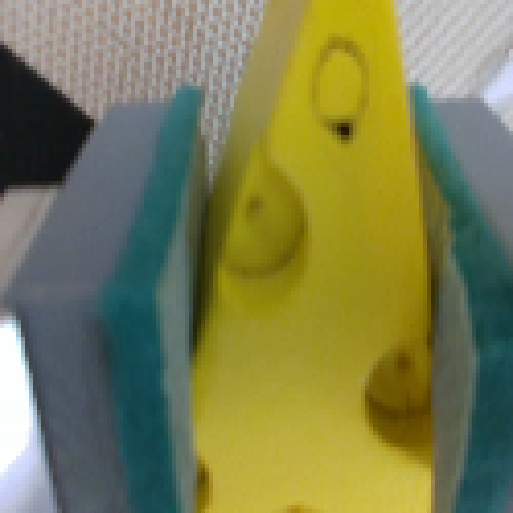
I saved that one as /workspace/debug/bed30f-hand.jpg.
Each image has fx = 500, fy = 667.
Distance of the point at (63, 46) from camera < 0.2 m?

Yes

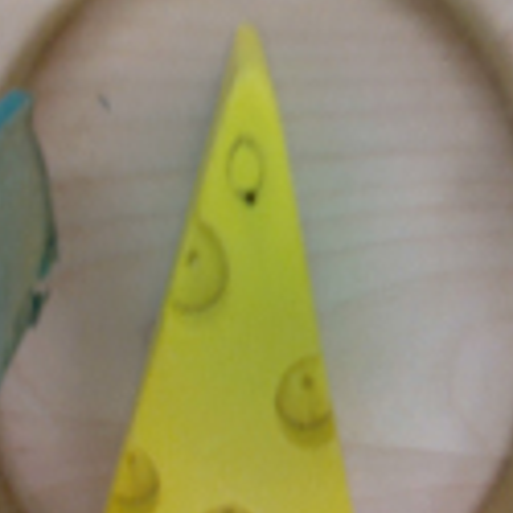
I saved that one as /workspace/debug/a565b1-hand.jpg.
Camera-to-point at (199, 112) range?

0.105 m

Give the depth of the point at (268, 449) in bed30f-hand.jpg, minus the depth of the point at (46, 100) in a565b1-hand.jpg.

-0.036 m

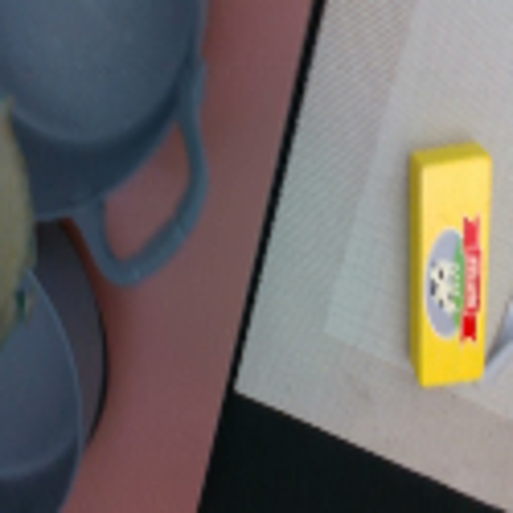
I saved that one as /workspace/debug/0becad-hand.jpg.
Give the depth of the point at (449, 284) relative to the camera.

0.286 m

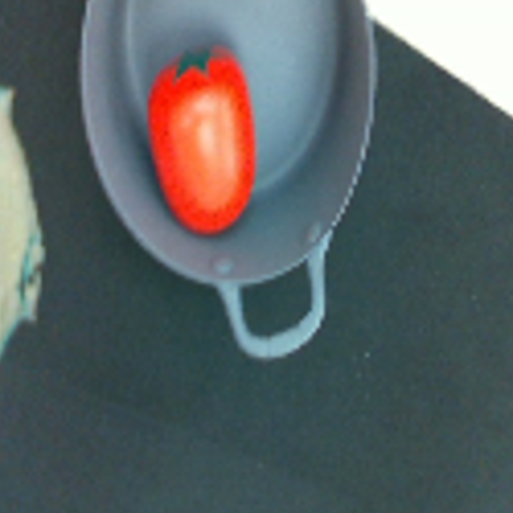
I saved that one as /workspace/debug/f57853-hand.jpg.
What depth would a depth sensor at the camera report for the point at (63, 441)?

0.298 m

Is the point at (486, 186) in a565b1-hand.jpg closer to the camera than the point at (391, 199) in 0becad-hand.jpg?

Yes

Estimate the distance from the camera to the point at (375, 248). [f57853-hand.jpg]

0.260 m

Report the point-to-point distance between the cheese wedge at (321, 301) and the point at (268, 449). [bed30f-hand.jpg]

0.018 m

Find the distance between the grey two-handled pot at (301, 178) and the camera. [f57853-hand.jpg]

0.241 m

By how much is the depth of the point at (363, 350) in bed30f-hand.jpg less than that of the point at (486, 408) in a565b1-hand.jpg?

0.059 m

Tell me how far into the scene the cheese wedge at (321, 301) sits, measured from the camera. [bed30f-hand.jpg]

0.062 m

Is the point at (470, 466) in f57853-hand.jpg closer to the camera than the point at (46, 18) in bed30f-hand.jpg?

No

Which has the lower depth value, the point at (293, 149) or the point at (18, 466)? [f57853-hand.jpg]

The point at (293, 149)

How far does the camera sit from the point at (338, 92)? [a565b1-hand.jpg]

0.105 m

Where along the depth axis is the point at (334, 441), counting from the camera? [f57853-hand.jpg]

0.296 m

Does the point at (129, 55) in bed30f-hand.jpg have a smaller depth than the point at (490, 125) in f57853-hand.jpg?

Yes

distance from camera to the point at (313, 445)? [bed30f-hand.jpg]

0.068 m

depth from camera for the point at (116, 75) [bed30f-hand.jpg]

0.110 m

